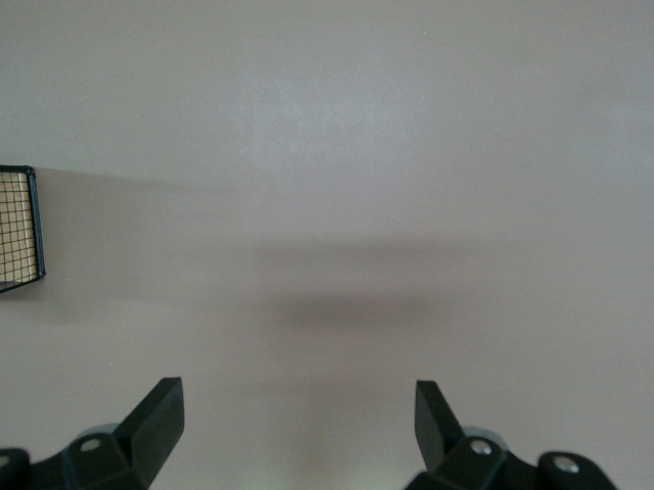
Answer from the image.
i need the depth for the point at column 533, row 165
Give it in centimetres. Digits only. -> 52.5
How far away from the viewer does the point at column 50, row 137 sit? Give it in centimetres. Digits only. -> 52.7
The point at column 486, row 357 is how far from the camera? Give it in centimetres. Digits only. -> 57.1
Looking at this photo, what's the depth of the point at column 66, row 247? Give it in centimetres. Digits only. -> 55.2
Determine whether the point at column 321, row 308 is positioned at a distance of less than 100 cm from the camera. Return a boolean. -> True
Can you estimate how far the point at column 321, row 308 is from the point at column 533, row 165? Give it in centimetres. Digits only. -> 34.8
